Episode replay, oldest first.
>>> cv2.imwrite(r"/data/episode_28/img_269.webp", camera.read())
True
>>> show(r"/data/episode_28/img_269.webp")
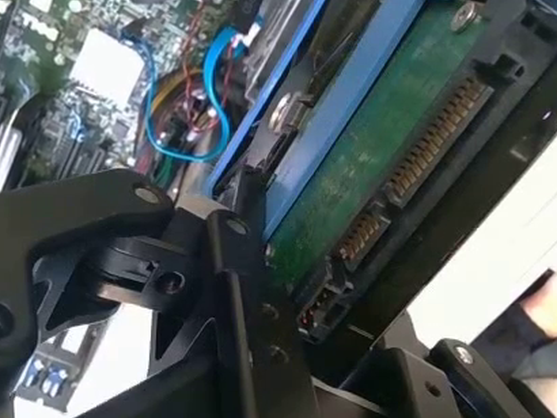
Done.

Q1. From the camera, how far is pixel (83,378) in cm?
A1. ~43.0 cm.

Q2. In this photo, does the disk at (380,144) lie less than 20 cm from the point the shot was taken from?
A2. Yes.

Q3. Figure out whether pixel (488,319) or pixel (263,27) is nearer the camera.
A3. Pixel (263,27).

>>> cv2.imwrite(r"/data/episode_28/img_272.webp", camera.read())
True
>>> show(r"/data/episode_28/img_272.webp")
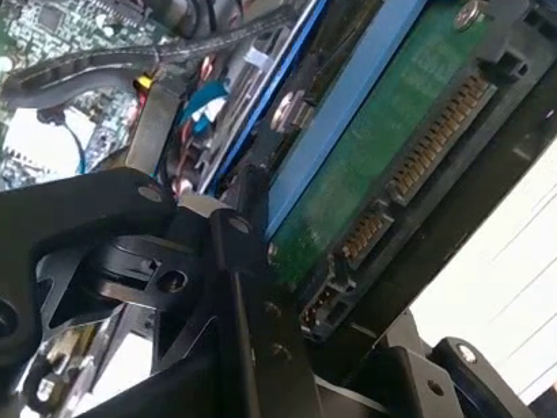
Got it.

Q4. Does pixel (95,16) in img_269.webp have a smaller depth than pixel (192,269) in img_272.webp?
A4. No.

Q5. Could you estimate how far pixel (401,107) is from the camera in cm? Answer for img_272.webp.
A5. ~11.1 cm.

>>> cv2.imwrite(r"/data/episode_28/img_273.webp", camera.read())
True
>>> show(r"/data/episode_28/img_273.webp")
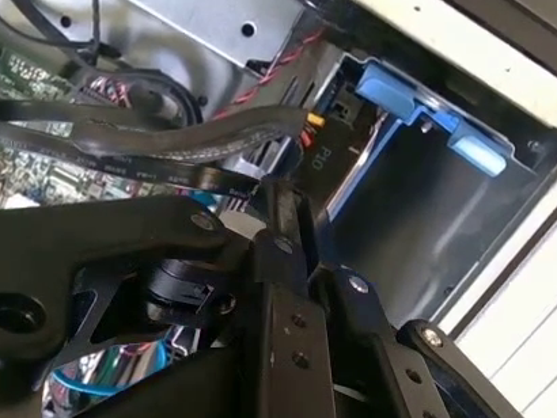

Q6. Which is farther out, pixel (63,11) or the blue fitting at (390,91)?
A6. Pixel (63,11).

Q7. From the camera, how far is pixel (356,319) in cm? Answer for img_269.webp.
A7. ~11.3 cm.

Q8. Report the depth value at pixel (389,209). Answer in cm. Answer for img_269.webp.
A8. ~10.7 cm.

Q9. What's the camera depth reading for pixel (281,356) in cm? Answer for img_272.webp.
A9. ~8.4 cm.

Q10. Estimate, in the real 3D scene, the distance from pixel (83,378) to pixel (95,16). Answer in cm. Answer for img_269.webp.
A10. ~28.2 cm.

